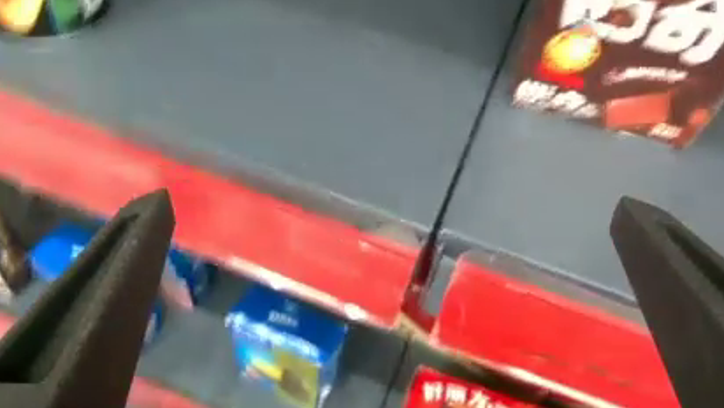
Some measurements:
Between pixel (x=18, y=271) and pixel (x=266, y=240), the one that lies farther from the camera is pixel (x=18, y=271).
